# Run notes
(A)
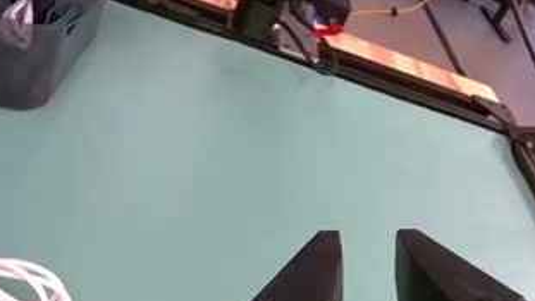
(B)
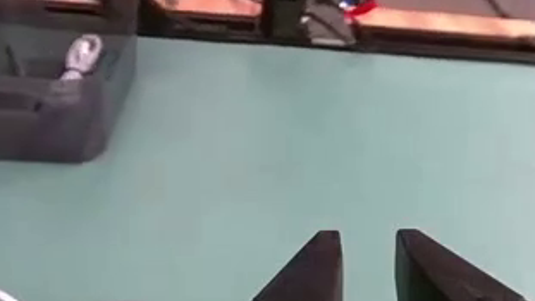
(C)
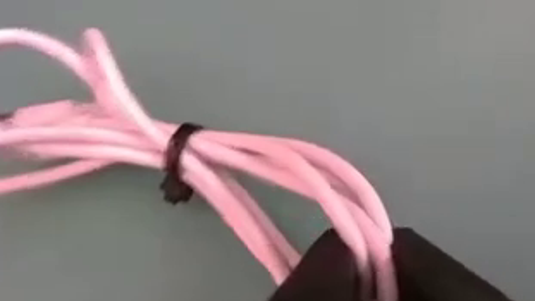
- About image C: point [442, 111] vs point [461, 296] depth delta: 2.2 inches
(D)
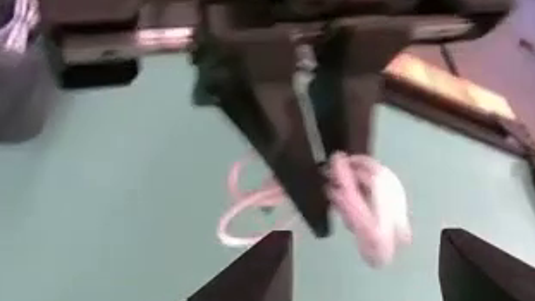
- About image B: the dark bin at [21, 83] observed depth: 16.6 inches
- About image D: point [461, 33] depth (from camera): 8.9 inches
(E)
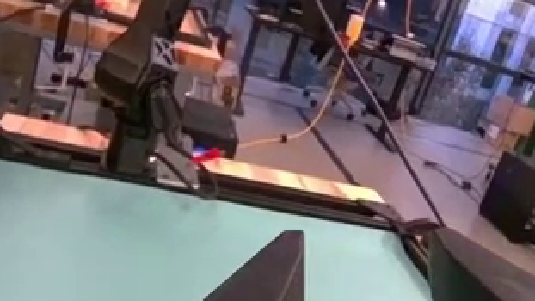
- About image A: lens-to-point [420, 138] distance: 24.9 inches
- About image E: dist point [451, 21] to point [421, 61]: 33.9 inches
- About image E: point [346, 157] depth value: 157.4 inches
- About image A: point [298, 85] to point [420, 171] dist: 6.7 inches
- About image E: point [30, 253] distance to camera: 19.7 inches
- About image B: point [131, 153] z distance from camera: 19.0 inches
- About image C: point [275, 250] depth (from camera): 4.3 inches
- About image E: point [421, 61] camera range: 162.8 inches
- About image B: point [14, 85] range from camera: 16.6 inches
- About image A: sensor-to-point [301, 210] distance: 18.2 inches
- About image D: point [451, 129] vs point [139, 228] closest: Point [139, 228]
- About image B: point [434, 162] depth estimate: 19.3 inches
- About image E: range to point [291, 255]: 3.6 inches
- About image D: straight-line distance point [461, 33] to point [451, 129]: 17.7 inches
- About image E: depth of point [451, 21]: 186.4 inches
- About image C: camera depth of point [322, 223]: 4.9 inches
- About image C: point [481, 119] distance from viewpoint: 4.9 inches
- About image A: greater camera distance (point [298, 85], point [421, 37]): Point [421, 37]
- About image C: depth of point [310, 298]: 2.9 inches
